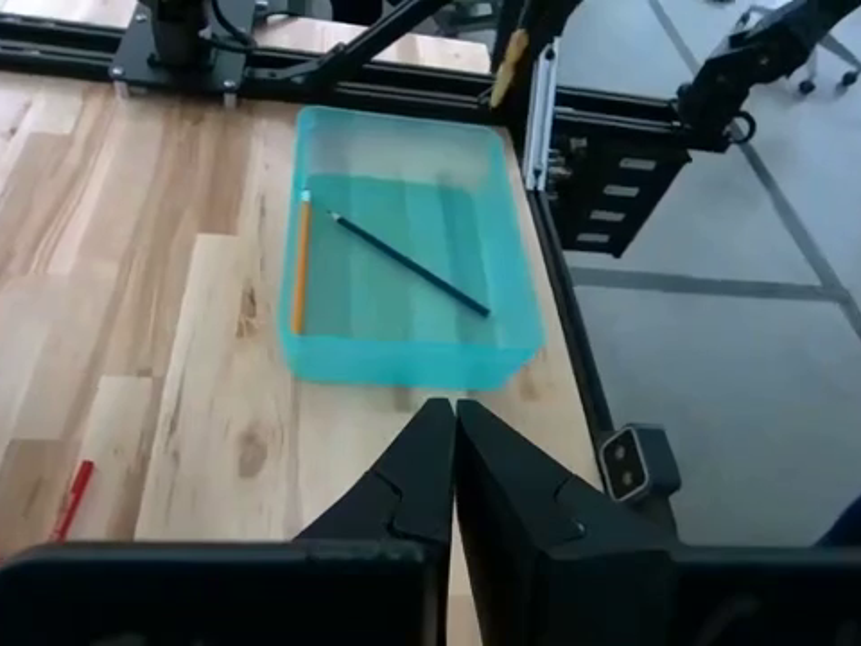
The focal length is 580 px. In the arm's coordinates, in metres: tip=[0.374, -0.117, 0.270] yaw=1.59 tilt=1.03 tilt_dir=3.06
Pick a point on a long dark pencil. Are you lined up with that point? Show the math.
Long dark pencil: at (411, 264)
Spot straight below the gripper: below the image
Offset right in the image: about 0.035 m
Offset up in the image: about 0.311 m
Image right, in the arm's axes = (cos(yaw), sin(yaw)) = (cos(1.59), sin(1.59)) = (-0.019, 1.000)
Image up, in the arm's axes = (-sin(yaw), cos(yaw)) = (-1.000, -0.019)
Move = offset right * image right + offset up * image up = 0.035 * (-0.019, 1.000) + 0.311 * (-1.000, -0.019) = (-0.312, 0.029) m
New position = tip + move = (0.374, -0.117) + (-0.312, 0.029) = (0.062, -0.088) m
Distance to move = sqrt((-0.312)^2 + 0.029^2) = 0.313 m
Lined up (within 0.02 m)? 0.313 >= 0.02, so no
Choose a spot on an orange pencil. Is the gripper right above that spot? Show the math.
Orange pencil: at (302, 261)
Spot straight below the gripper: below the image
Offset right in the image: about -0.059 m
Offset up in the image: about 0.303 m
Image right, in the arm's axes = (cos(yaw), sin(yaw)) = (cos(1.59), sin(1.59)) = (-0.019, 1.000)
Image up, in the arm's axes = (-sin(yaw), cos(yaw)) = (-1.000, -0.019)
Move = offset right * image right + offset up * image up = -0.059 * (-0.019, 1.000) + 0.303 * (-1.000, -0.019) = (-0.302, -0.065) m
New position = tip + move = (0.374, -0.117) + (-0.302, -0.065) = (0.072, -0.182) m
Distance to move = sqrt((-0.302)^2 + (-0.065)^2) = 0.309 m
Lined up (within 0.02 m)? 0.309 >= 0.02, so no
